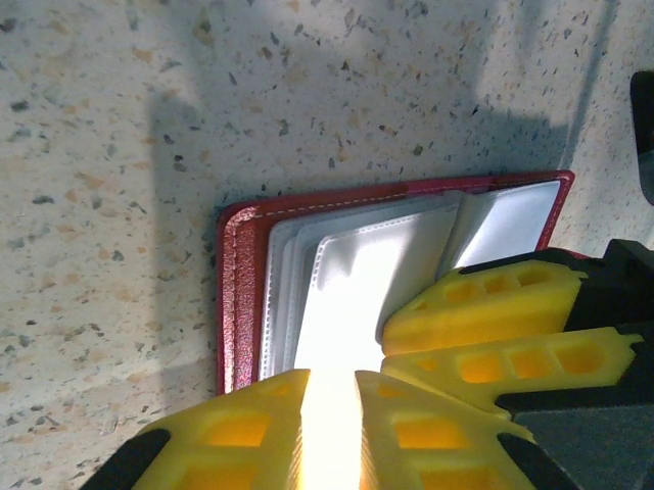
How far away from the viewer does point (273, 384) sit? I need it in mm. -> 81 millimeters
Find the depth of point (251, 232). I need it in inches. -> 3.6 inches
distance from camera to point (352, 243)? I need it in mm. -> 107 millimeters
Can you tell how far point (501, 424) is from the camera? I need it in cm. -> 6.5 centimeters
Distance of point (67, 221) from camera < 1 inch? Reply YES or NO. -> NO
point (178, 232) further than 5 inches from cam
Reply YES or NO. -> NO
